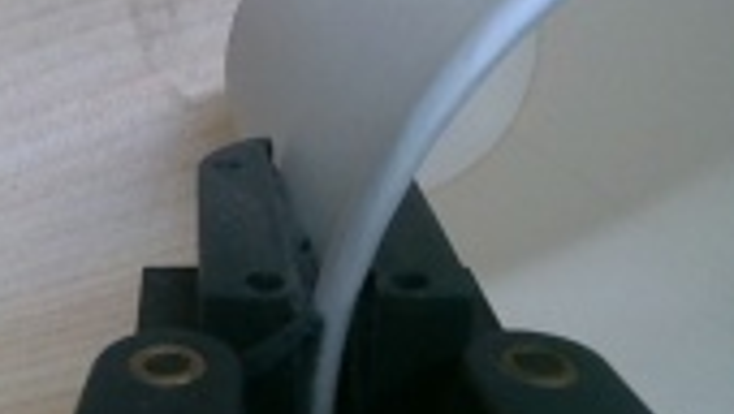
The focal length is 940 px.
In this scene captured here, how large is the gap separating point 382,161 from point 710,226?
0.12m

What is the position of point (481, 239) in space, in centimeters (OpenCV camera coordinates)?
(2.3, 0.7, 21.0)

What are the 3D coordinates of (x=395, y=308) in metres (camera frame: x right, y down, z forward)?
(0.002, 0.008, 0.080)

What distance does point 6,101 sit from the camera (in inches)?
8.10

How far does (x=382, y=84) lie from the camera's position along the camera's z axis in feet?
0.28

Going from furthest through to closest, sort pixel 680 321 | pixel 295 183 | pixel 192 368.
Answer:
pixel 680 321
pixel 295 183
pixel 192 368

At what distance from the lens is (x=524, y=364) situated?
0.08 metres

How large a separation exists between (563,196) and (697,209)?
1.09 inches

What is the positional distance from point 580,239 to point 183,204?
0.284 feet

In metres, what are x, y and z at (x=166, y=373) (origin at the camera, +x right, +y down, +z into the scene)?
(-0.016, 0.013, 0.073)

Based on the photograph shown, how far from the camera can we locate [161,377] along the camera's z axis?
71 millimetres

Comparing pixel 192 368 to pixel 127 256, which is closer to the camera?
pixel 192 368

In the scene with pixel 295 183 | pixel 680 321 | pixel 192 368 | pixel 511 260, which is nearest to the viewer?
pixel 192 368

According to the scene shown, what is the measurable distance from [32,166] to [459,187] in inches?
3.85

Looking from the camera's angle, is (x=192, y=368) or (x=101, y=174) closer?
(x=192, y=368)

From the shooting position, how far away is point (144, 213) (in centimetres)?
21.3

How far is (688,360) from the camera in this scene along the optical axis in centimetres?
17.9

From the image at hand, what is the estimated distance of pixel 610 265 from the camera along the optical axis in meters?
0.19

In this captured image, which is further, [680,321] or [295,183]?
[680,321]

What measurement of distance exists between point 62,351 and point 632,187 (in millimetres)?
124

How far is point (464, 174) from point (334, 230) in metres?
0.14

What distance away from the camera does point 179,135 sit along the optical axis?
21.8 cm

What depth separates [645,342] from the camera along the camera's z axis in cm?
18.3
